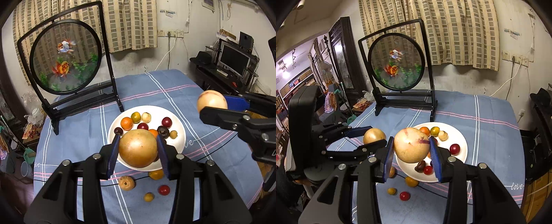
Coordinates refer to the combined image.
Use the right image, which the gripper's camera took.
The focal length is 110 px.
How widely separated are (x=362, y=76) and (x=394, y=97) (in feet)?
3.84

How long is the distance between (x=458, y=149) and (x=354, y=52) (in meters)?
1.74

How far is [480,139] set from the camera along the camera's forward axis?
343mm

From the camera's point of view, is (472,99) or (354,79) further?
(354,79)

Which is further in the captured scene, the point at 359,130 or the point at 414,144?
the point at 359,130

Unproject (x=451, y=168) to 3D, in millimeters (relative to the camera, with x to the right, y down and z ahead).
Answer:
(29, 42, 67)

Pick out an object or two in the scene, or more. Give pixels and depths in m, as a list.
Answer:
- plate (463, 150): 0.321 m

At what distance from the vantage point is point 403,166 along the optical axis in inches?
12.52

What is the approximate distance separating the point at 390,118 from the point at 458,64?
0.74 metres

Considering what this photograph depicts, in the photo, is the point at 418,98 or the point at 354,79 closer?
the point at 418,98

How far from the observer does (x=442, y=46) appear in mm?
803

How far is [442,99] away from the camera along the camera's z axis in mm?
601

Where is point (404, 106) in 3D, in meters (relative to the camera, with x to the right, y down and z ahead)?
(-0.045, -0.034, 0.602)

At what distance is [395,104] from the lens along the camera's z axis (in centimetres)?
62.3

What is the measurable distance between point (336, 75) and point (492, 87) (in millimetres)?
2479

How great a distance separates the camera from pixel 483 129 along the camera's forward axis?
1.214 ft

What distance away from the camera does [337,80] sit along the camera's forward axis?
169.6cm

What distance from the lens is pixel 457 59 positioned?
0.79 meters
